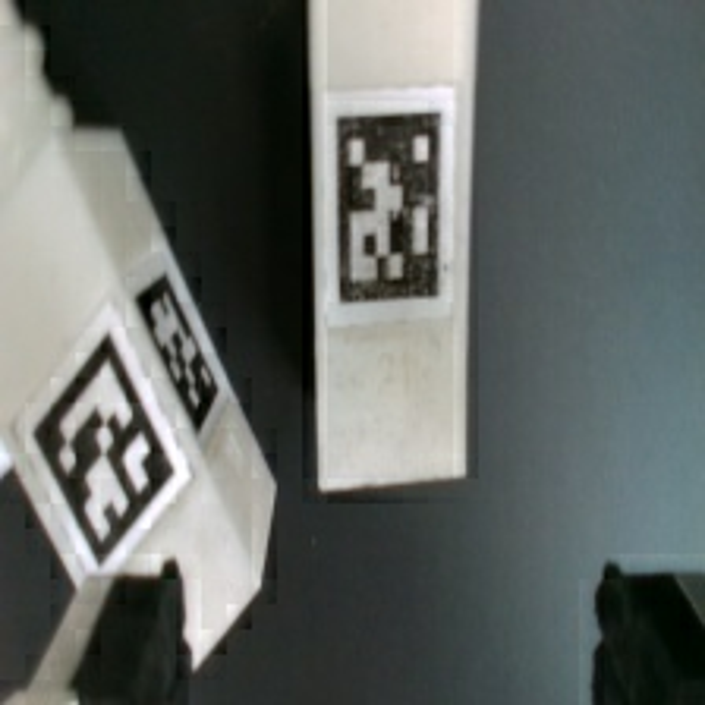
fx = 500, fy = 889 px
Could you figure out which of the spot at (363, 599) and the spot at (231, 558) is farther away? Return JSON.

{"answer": "spot at (363, 599)"}

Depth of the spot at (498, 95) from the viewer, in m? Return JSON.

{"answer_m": 0.122}

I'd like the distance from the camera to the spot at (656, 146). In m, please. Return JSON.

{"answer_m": 0.125}

